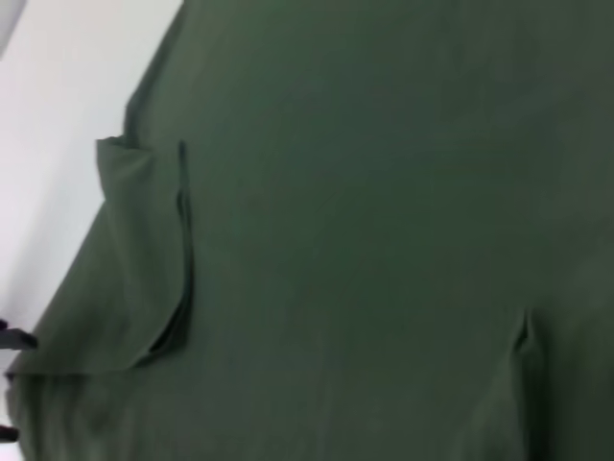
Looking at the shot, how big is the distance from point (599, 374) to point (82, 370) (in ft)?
1.164

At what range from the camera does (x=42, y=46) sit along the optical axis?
67.5 cm

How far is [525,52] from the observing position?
1.040 feet

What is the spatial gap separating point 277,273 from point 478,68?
6.69 inches

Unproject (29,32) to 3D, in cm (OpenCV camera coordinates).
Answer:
(-34.2, -24.1, 70.8)

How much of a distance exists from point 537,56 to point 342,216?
0.139m

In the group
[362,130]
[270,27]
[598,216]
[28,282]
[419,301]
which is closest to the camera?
[598,216]

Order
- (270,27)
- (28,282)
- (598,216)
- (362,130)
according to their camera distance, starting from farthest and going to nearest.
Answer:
(28,282), (270,27), (362,130), (598,216)

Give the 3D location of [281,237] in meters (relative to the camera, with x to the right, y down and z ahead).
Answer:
(-0.020, 0.004, 0.376)

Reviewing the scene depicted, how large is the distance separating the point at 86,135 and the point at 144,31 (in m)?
0.114

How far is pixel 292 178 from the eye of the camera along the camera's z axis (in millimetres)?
387

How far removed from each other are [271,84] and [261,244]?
0.124 metres

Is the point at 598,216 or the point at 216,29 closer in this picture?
the point at 598,216

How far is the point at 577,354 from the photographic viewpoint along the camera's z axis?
10.12 inches

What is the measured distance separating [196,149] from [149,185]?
49mm

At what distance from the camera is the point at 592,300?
260 millimetres

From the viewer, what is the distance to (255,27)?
1.504 ft

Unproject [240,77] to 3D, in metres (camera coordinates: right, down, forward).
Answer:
(-0.056, -0.120, 0.450)

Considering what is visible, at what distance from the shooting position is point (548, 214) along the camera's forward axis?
0.928ft

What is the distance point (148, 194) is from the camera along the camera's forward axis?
459mm

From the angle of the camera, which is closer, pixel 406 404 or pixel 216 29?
pixel 406 404

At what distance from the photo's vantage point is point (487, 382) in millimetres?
274

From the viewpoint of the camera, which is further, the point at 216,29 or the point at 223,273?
the point at 216,29
